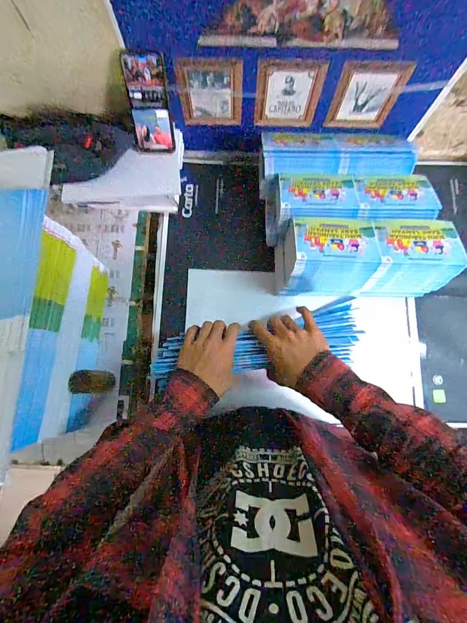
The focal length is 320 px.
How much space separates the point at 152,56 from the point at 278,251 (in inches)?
16.34

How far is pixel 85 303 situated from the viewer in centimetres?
57.7

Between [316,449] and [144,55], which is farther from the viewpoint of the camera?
[144,55]

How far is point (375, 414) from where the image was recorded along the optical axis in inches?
15.43

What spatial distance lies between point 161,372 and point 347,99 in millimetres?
627

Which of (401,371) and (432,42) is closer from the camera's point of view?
(432,42)

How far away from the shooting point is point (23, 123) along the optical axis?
1.886 ft

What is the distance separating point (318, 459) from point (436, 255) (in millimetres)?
446

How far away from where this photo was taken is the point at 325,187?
2.123ft

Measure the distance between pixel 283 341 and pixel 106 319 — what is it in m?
0.393

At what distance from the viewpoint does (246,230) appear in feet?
2.490

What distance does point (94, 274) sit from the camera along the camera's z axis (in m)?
0.620

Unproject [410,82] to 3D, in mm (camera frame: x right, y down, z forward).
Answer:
(329, -425, 591)

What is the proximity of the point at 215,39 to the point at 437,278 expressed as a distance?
0.580 metres

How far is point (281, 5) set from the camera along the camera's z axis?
1.562 ft

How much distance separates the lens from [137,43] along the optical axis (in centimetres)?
52.9

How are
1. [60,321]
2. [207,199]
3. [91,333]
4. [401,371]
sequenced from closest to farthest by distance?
[60,321] < [91,333] < [401,371] < [207,199]

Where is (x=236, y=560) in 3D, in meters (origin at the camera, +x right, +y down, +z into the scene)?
(0.003, 0.189, 0.242)

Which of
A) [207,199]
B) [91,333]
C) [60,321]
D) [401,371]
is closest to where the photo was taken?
[60,321]

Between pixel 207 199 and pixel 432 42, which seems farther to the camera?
pixel 207 199

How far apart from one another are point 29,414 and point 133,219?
44.8 centimetres

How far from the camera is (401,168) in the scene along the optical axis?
66.2cm

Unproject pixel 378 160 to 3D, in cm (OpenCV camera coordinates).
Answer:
(30.4, -31.7, 66.5)
